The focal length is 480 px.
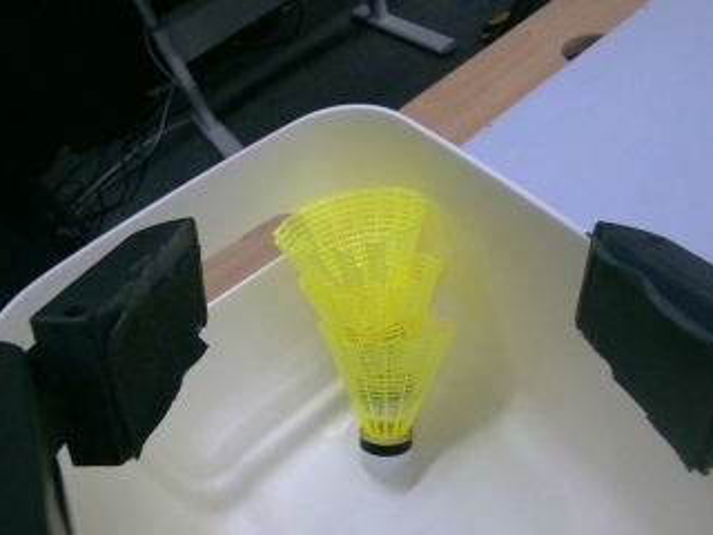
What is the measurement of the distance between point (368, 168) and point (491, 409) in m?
0.140

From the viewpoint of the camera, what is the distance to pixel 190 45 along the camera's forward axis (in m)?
1.449

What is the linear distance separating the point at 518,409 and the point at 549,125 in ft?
0.748

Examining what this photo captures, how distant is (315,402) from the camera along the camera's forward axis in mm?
280

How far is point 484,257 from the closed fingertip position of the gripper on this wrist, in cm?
9.1

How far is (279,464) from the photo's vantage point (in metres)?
0.261

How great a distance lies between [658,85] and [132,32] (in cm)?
138.8

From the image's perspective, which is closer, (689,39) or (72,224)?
(689,39)

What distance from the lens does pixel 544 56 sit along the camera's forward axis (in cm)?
44.2

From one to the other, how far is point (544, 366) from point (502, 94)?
0.967ft

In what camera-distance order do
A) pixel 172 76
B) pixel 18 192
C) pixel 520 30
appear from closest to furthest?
pixel 520 30 → pixel 18 192 → pixel 172 76

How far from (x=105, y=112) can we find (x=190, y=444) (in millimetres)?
1402

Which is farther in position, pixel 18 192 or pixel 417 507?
pixel 18 192

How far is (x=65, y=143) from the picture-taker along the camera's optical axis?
133.4 centimetres

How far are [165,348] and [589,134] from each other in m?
0.356

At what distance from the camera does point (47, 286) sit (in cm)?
17.7

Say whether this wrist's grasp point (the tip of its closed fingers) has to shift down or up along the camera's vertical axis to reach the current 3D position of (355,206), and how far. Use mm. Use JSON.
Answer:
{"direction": "up", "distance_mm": 34}

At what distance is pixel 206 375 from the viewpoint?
9.82 inches

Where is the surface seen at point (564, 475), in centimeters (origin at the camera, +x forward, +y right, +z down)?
(22.5, 9.8, 9.8)

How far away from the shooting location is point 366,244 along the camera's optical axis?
8.20 inches

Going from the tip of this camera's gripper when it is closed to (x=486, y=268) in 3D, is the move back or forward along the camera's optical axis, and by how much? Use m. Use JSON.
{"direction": "forward", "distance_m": 0.086}

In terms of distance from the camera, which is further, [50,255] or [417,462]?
[50,255]

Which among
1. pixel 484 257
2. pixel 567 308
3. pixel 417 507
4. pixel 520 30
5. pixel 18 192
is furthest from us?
pixel 18 192

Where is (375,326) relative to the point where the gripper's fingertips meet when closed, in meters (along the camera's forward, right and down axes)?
(0.097, -0.003, 0.019)

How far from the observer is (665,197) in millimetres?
307

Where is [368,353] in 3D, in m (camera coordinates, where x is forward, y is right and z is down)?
(0.214, 0.005, 0.038)

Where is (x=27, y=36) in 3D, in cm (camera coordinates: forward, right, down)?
(116.8, -80.4, -56.4)
